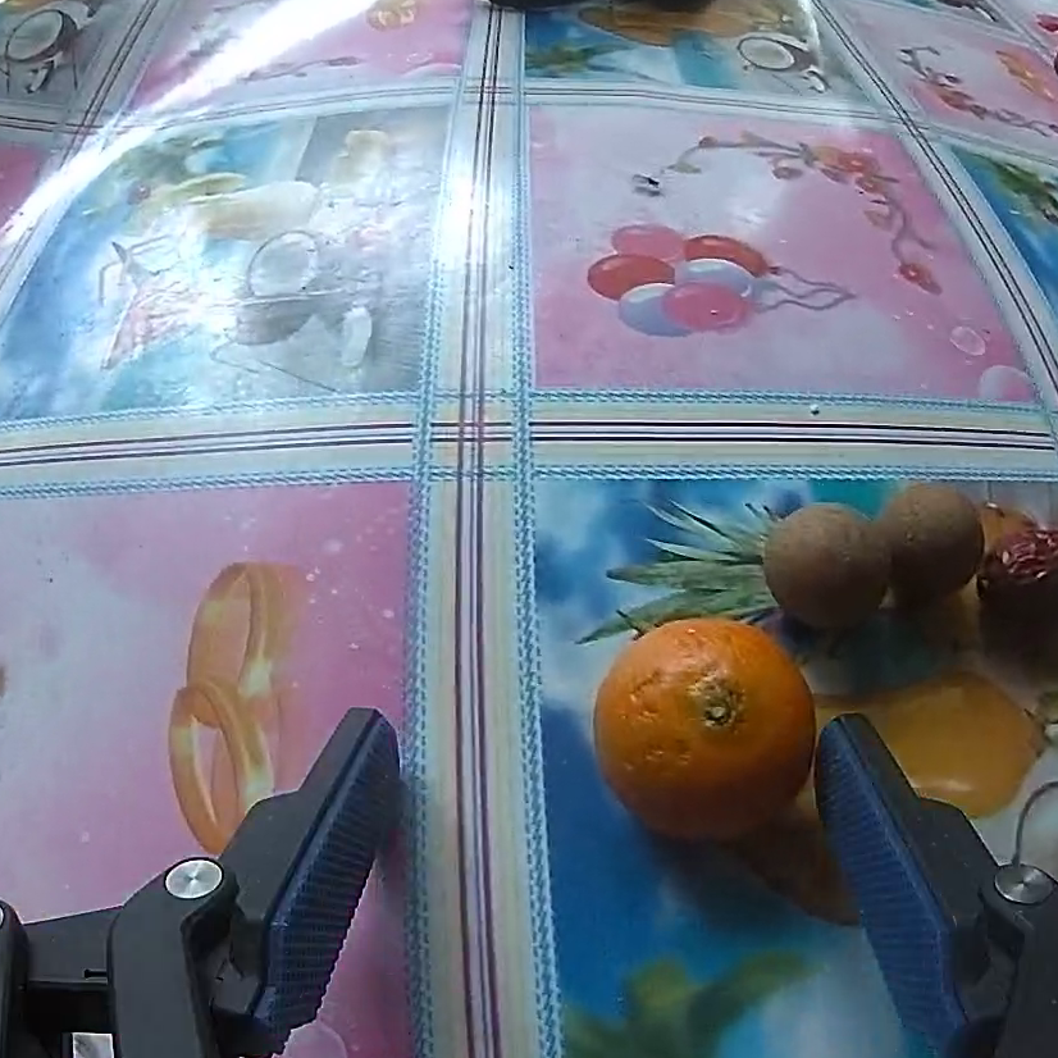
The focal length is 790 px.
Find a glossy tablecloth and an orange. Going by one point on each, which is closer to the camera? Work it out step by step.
Glossy tablecloth: pixel (204, 625), depth ≈ 13.1 cm
Orange: pixel (703, 747), depth ≈ 10.4 cm
Depths: 10.4 < 13.1
Answer: orange
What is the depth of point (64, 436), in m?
0.148
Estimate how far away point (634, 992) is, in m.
0.108
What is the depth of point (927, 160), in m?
0.232
